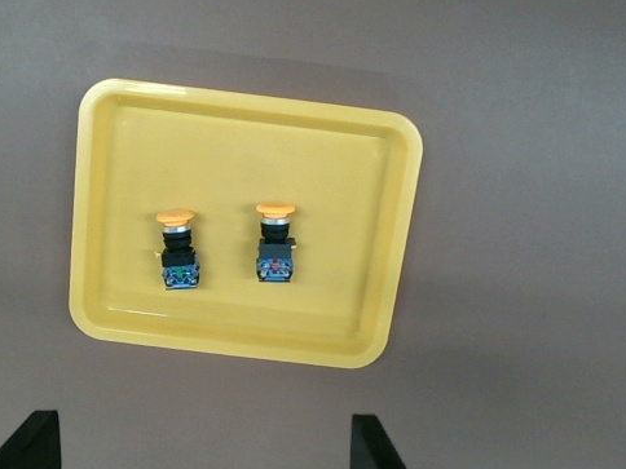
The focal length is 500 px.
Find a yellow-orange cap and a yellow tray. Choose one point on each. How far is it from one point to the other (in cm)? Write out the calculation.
Yellow-orange cap: at (176, 217), depth ≈ 51.1 cm
Yellow tray: at (212, 153), depth ≈ 51.2 cm
Difference across the image ≈ 7.6 cm
Depth difference = 51.2 - 51.1 = 0.1 cm
Straight-line distance = sqrt(difference across the image^2 + depth difference^2) = sqrt(7.6^2 + 0.1^2) = 7.6 cm
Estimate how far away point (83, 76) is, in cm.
49.8
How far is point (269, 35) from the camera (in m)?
0.487
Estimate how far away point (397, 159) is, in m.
0.496
